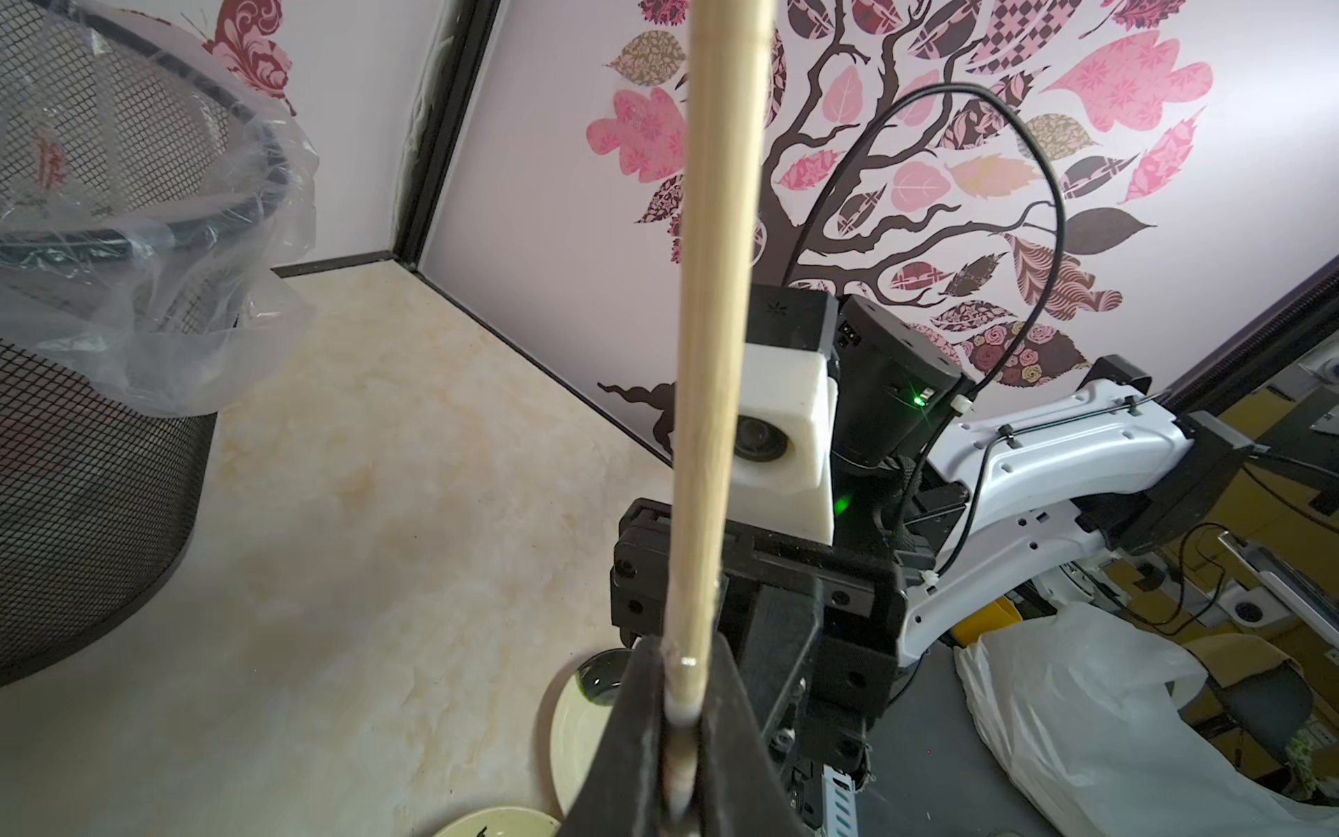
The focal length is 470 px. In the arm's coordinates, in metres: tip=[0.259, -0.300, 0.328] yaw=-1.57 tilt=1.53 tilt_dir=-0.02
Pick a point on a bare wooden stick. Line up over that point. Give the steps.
Bare wooden stick: at (704, 483)
Where the gripper would land: below the image
Offset right in the image ≈ -0.023 m
Offset up in the image ≈ -0.011 m, after correcting for the viewing angle (in raw pixels, the point is above the landing spot)
Image right, in the arm's axes = (cos(yaw), sin(yaw)) = (cos(-1.57), sin(-1.57)) = (0.001, -1.000)
Image up, in the arm's axes = (-sin(yaw), cos(yaw)) = (1.000, 0.001)
Move = offset right * image right + offset up * image up = -0.023 * (0.001, -1.000) + (-0.011) * (1.000, 0.001) = (-0.011, 0.023) m
Goal = tip + move = (0.259, -0.300) + (-0.011, 0.023) = (0.248, -0.277) m
Distance to move = sqrt((-0.011)^2 + 0.023^2) = 0.025 m
Lined up before moving (within 0.02 m)? 0.025 >= 0.02, so no
